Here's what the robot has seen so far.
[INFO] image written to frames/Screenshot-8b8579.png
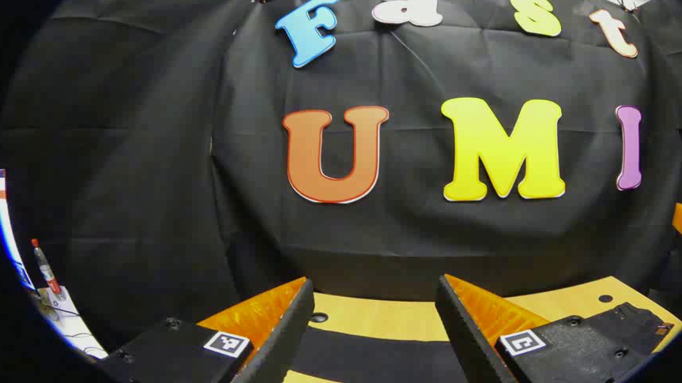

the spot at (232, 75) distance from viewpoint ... 771 mm
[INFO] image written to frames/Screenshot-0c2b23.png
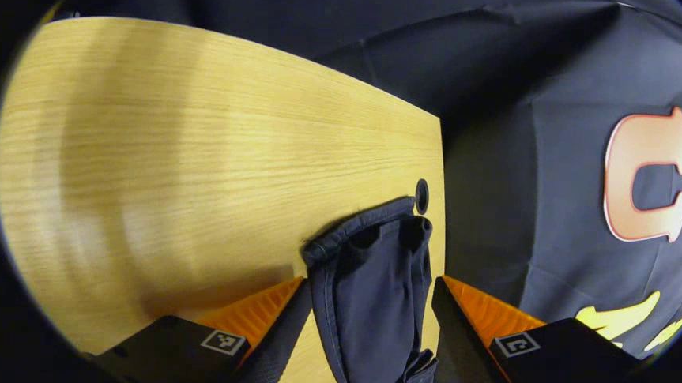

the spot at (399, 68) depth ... 483 mm
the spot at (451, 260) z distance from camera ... 486 mm
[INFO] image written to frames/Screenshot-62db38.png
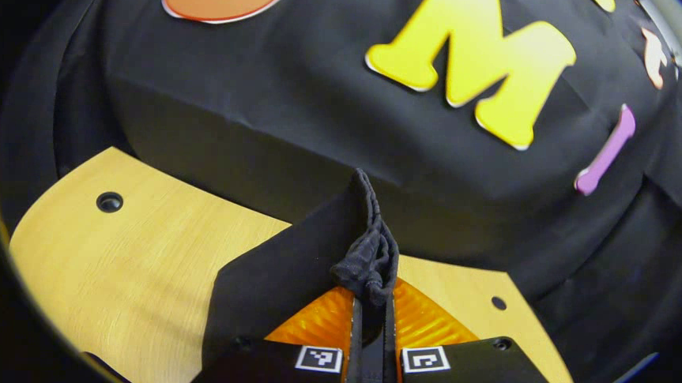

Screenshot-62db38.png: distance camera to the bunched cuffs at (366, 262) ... 124 mm
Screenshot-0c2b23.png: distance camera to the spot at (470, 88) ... 421 mm
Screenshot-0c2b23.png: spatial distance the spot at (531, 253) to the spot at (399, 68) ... 518 mm
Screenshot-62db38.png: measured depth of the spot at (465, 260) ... 591 mm
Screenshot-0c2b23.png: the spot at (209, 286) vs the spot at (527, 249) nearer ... The spot at (209, 286)
